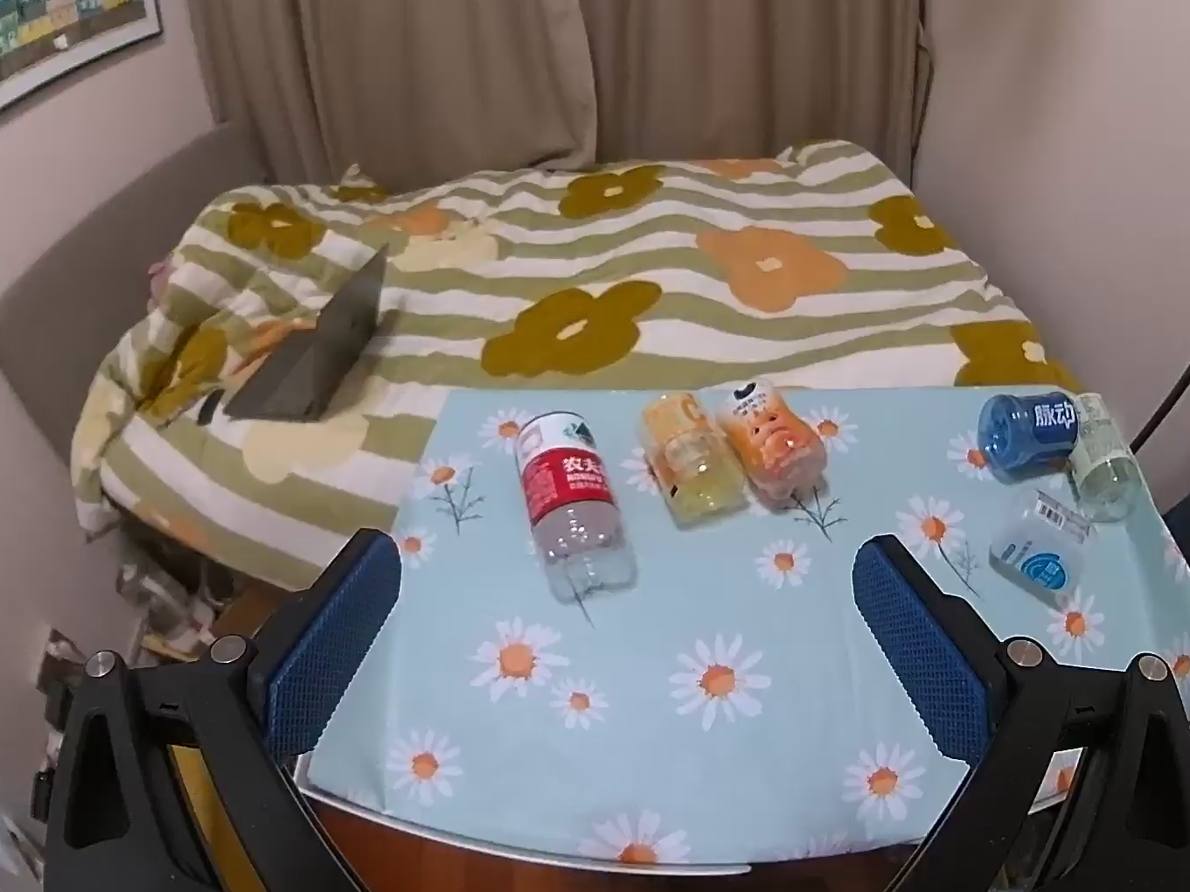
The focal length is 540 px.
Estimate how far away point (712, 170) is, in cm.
134.8
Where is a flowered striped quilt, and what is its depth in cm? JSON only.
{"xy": [634, 266], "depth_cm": 97.4}
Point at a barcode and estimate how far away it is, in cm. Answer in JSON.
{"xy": [1052, 514], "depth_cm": 29.5}
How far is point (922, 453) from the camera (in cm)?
42.6
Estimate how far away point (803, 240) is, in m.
1.056
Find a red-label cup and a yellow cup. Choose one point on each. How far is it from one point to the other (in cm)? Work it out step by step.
Red-label cup: at (569, 497), depth: about 35.3 cm
Yellow cup: at (693, 463), depth: about 37.4 cm
Difference in the image plane: about 8.7 cm
Depth difference = 37.4 - 35.3 = 2.1 cm
Total distance = sqrt(difference in the image plane^2 + depth difference^2) = sqrt(8.7^2 + 2.1^2) = 8.9 cm
